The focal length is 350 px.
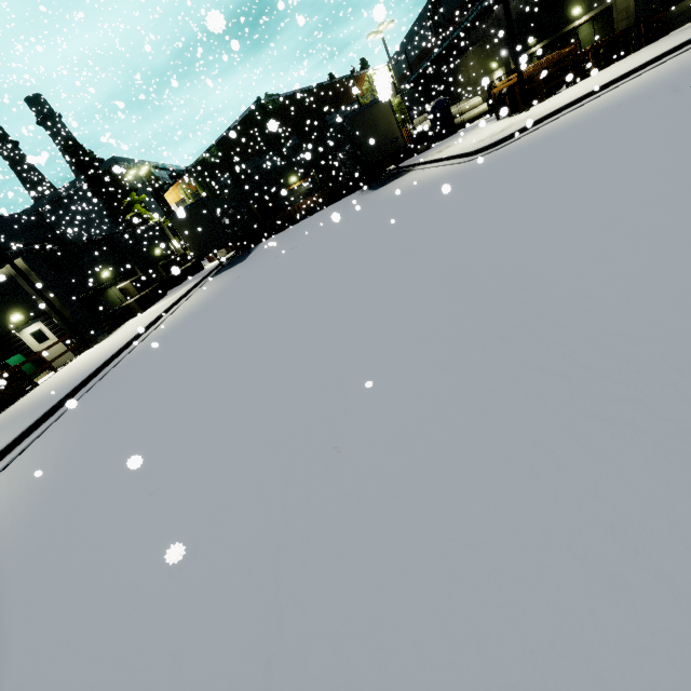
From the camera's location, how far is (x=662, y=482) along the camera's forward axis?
1.74 metres

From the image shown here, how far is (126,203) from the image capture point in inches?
1291

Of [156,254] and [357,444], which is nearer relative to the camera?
[357,444]

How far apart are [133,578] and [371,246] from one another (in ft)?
26.4

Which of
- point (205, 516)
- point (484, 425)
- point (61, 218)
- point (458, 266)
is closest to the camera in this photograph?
point (484, 425)

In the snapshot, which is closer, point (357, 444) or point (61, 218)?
point (357, 444)

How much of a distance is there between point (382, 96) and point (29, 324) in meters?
21.4

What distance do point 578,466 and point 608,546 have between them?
456 millimetres

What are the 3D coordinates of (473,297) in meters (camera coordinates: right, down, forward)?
(1.58, -0.59, 4.25)

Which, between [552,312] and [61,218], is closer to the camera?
[552,312]

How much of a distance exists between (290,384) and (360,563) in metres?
2.68

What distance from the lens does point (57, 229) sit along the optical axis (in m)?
30.1

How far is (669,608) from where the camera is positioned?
1.38 meters

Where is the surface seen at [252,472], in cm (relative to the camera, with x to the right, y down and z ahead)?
(-91, 123, 336)

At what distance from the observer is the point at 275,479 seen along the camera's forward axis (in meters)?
3.11

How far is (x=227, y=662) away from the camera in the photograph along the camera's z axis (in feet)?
6.52

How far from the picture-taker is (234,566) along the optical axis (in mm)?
2523

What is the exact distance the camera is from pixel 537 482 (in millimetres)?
2031

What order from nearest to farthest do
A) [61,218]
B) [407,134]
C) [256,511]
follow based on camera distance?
[256,511]
[407,134]
[61,218]

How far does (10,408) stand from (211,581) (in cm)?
1550

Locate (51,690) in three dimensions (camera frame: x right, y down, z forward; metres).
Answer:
(-2.02, 2.37, 2.37)

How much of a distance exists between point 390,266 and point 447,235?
4.17 ft

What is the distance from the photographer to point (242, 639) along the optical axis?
2.05 meters
